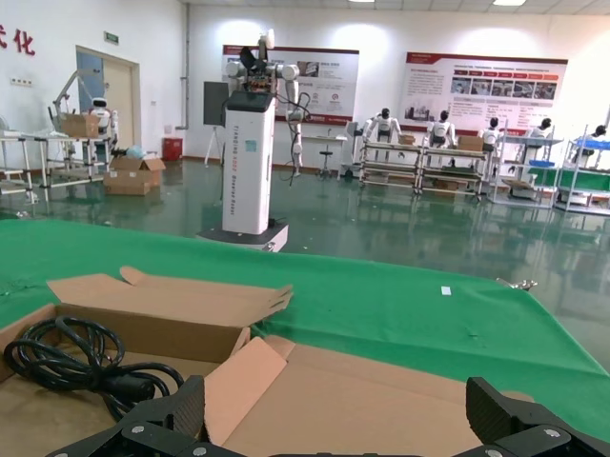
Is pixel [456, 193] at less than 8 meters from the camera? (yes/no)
Yes.
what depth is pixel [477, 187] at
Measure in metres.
5.86 meters.
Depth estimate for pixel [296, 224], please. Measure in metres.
3.95 meters.
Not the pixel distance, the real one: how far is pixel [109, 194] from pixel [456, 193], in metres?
5.04 meters.
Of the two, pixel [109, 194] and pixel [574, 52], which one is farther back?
Pixel [574, 52].
